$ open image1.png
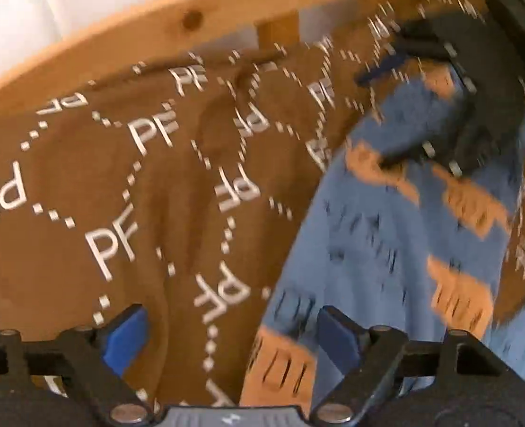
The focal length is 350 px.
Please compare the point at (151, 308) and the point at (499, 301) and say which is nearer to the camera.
The point at (151, 308)
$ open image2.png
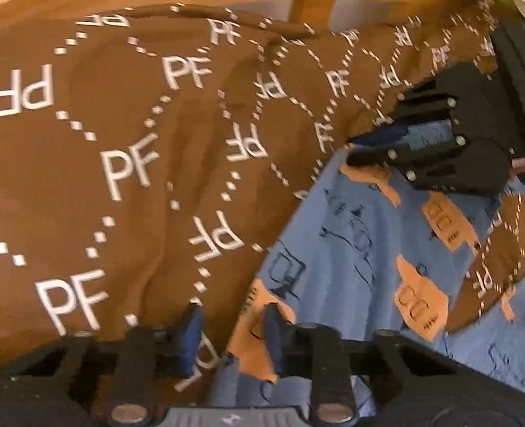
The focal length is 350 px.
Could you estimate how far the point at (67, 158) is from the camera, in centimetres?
14.3 centimetres
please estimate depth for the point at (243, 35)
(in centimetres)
25.4 centimetres
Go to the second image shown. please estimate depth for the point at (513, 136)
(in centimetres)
21.3 centimetres
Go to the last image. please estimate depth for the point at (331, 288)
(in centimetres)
21.1 centimetres
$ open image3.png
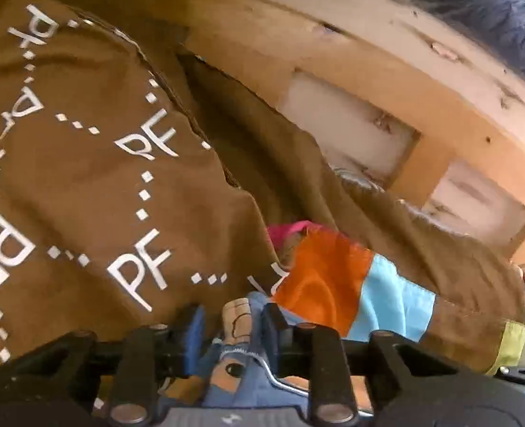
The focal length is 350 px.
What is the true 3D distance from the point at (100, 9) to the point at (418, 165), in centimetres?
32.8 centimetres
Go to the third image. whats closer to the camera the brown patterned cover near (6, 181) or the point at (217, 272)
The brown patterned cover near (6, 181)
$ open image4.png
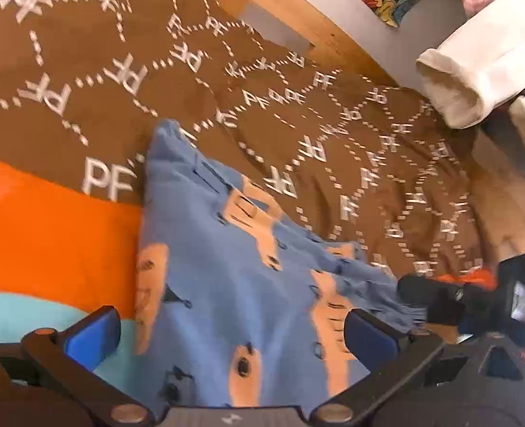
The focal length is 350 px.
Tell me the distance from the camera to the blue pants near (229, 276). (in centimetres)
16.5 centimetres
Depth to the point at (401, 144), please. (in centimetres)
51.2 centimetres
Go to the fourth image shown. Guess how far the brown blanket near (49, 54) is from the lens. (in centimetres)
18.1 centimetres
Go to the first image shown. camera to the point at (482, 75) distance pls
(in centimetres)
20.7 centimetres
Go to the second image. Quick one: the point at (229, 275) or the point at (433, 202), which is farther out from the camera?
The point at (433, 202)
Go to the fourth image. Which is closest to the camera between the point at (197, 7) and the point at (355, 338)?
The point at (355, 338)
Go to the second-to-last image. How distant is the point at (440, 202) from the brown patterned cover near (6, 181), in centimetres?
41.5 centimetres
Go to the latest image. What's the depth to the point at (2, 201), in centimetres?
12.9 centimetres
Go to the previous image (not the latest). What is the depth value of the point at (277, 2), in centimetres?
31.2 centimetres
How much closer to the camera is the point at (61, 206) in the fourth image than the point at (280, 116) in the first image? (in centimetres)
12.8 centimetres
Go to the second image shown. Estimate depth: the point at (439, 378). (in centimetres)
6.5 centimetres
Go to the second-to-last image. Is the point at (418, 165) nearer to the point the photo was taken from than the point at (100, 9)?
No
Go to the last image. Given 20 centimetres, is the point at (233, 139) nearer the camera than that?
No
